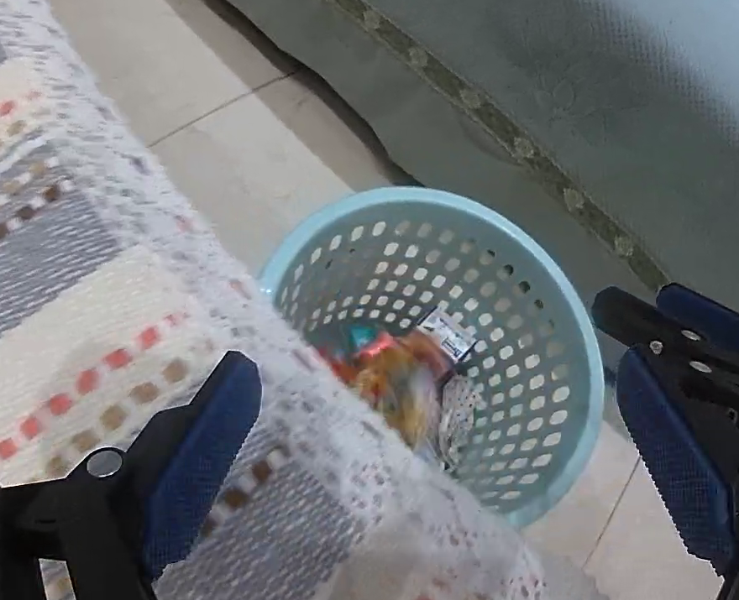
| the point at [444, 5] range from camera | 49 cm |
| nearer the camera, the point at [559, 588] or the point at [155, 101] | the point at [559, 588] |
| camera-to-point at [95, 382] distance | 14 cm |
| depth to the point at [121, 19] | 70 cm |
